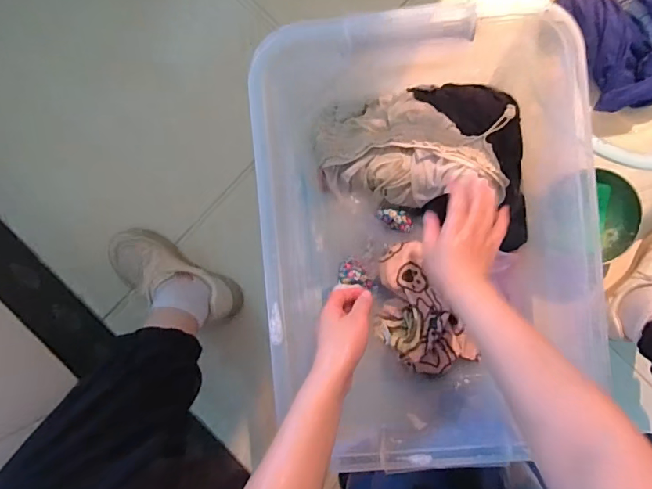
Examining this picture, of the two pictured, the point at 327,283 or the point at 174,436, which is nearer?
the point at 174,436

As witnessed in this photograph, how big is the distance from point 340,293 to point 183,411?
232 mm

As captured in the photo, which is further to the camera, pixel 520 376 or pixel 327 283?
pixel 327 283

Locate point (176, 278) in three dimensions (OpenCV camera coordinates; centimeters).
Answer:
(-22.7, 5.3, 74.8)

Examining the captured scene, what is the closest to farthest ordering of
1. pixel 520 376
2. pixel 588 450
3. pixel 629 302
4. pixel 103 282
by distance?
pixel 588 450
pixel 520 376
pixel 629 302
pixel 103 282

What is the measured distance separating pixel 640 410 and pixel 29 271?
3.494 feet

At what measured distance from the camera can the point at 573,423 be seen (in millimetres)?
323

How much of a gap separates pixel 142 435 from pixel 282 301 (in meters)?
0.199

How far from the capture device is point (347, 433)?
79.8cm

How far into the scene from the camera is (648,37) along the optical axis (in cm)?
61.6

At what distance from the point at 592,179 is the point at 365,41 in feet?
0.917

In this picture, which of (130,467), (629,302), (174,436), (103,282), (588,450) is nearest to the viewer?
(588,450)

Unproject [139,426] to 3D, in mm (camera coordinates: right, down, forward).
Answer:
(-191, 190, 514)

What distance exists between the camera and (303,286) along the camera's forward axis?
0.567 meters

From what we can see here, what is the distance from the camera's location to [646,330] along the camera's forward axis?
53.7 centimetres

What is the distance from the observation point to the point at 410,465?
1.526 feet

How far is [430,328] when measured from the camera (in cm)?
58.6

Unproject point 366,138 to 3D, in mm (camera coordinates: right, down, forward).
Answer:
(59, -147, 618)

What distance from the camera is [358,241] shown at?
666 millimetres

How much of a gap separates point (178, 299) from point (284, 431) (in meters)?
0.384

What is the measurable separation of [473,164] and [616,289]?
1.093ft

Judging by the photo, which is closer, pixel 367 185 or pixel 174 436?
pixel 174 436

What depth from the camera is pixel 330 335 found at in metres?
0.474
